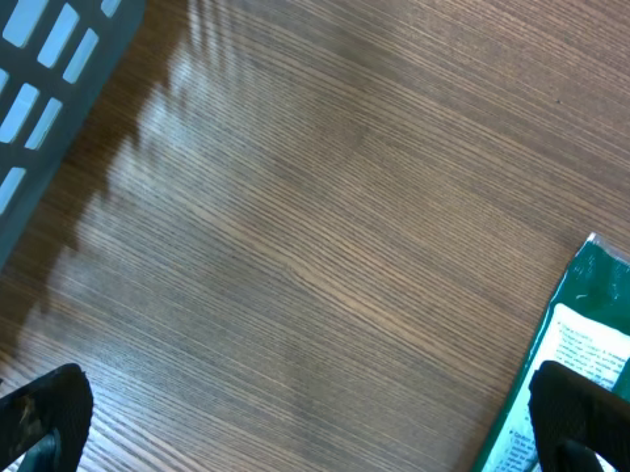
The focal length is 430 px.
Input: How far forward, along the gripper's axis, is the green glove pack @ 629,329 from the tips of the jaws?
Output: around 0.129 metres
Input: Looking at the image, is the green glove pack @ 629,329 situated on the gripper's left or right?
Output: right
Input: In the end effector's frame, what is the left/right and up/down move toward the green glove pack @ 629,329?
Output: right by 0.187 metres, down by 0.086 metres
